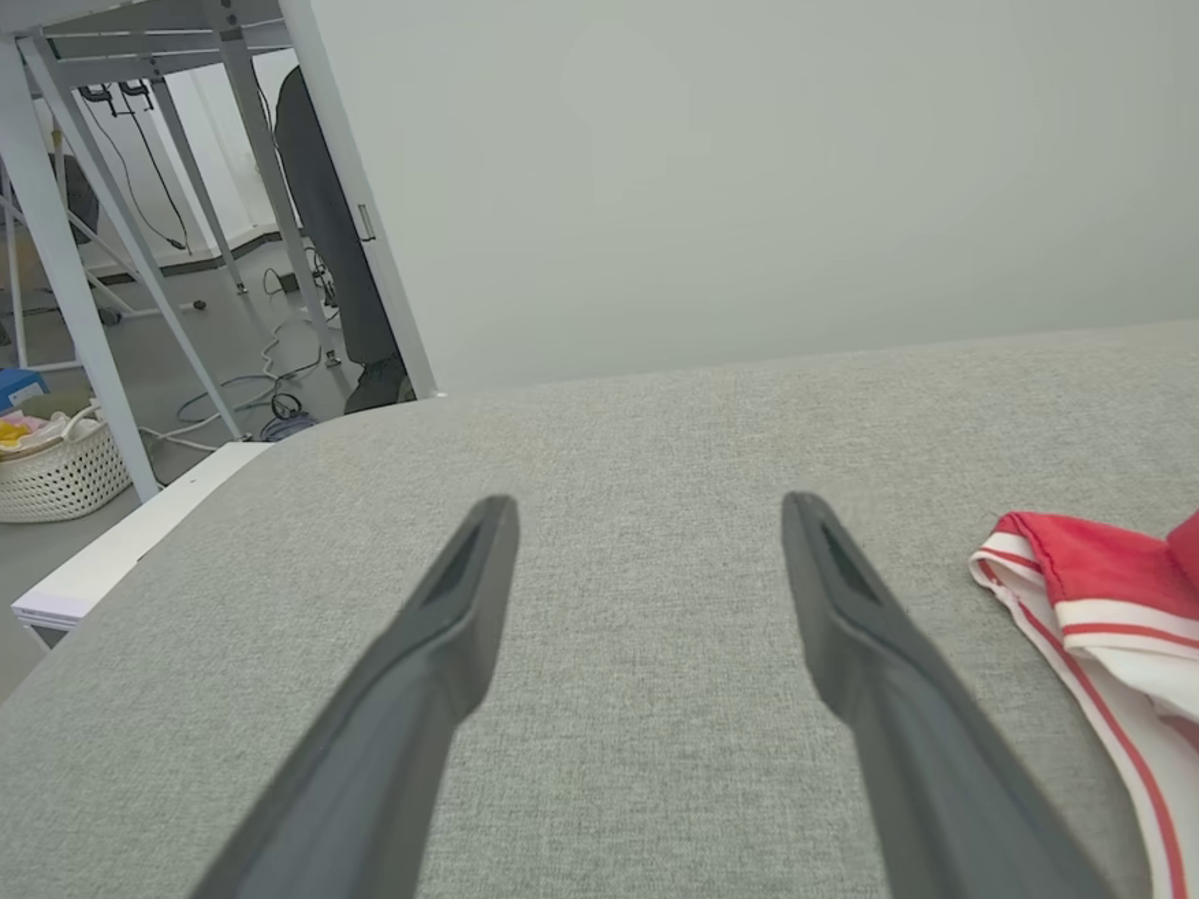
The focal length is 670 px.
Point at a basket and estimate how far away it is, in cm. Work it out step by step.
Location: (59, 480)
Edges: (29, 452), (65, 518)
Span in the image = √((65 − 29)² + (518 − 452)²) = 75 px
True span ≈ 13.4 cm
Distance = focal length × true span / span in the image = 670 × 13.4 / 75 = 119.7 cm
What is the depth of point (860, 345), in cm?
69.5
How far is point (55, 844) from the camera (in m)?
0.230
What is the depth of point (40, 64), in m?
1.007
